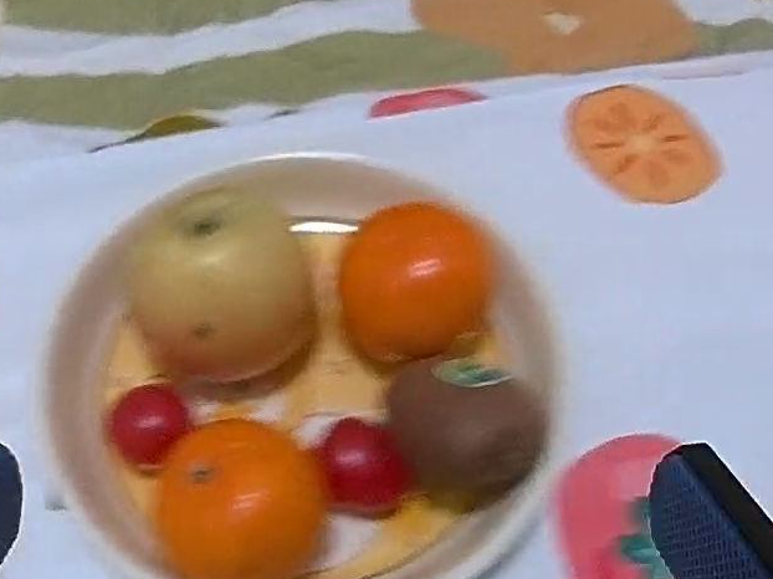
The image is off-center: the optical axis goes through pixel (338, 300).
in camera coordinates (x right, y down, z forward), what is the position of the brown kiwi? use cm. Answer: 4.0, 6.1, 23.6
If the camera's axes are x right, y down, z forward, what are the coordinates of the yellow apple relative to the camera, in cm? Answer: -4.0, 1.8, 25.8
